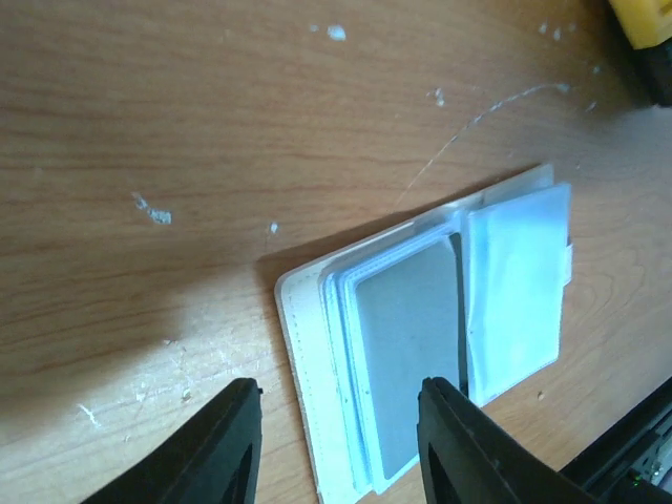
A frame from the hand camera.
How far is the spot at pixel (x=527, y=130) from me, looking through this camera in cm?
About 18.8cm
How far is the spot at pixel (x=125, y=338) from me, looking through this camera in cm?
About 10.1cm
How far is the spot at pixel (x=436, y=205) from me, looking through this camera in cm?
About 16.0cm
